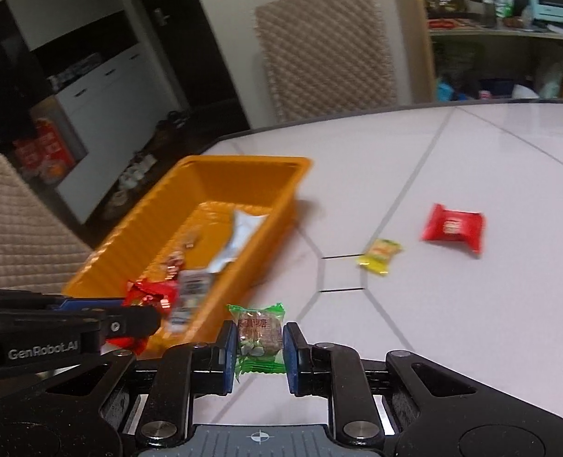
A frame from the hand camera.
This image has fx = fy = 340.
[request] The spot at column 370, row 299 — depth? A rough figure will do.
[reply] About 0.32 m from the camera.
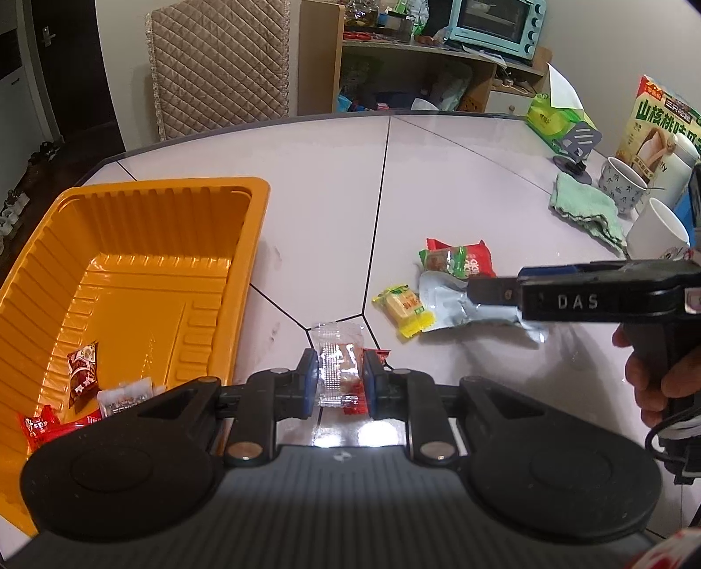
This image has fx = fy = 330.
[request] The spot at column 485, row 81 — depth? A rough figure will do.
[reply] About 0.96 m from the camera.
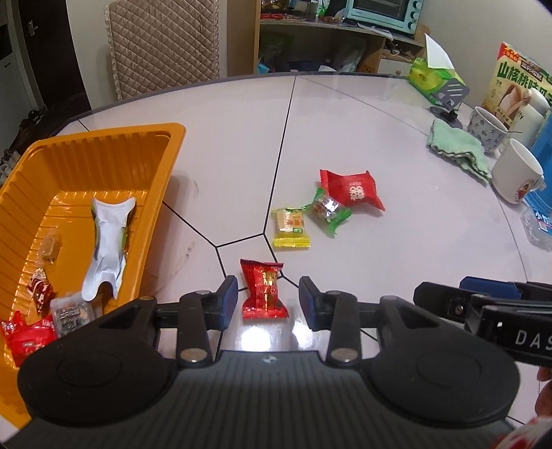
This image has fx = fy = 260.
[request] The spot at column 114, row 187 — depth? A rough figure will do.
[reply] About 0.25 m from the camera.
